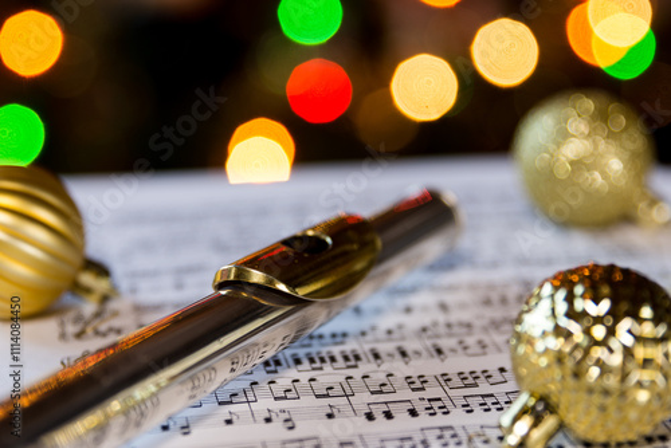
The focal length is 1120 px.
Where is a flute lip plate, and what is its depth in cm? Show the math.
Location: (312, 260)
Opposite edges: (214, 283), (380, 244)
Apparent size = sqrt((380 - 214)**2 + (283 - 244)**2) = 171 px
Actual size ~ 3.6 cm
Distance from the camera = focal length * actual size / apparent size = 1120 * 3.6 / 171 = 23.6 cm
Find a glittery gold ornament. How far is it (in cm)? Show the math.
Location: (587, 160)
Opposite edges: (529, 113), (662, 223)
Apparent size = sqrt((662 - 529)**2 + (223 - 113)**2) = 173 px
Actual size ~ 4.7 cm
Distance from the camera = focal length * actual size / apparent size = 1120 * 4.7 / 173 = 30.4 cm
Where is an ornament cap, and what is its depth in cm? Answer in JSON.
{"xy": [94, 283], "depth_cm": 25.6}
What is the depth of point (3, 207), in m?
0.239
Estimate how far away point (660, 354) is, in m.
0.200
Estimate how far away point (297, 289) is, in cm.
22.7
